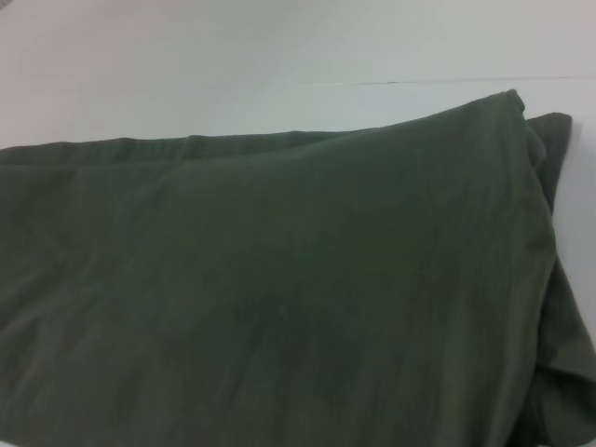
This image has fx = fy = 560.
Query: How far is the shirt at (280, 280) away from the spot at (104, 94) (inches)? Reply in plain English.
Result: Somewhere around 13in.
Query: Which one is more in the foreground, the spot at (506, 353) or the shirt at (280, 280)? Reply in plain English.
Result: The spot at (506, 353) is closest.
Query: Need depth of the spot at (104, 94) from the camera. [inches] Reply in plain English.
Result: About 22in.
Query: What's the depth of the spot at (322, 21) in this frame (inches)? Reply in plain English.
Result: It's roughly 20in from the lens.
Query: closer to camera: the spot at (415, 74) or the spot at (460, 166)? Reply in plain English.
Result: The spot at (460, 166) is nearer the lens.
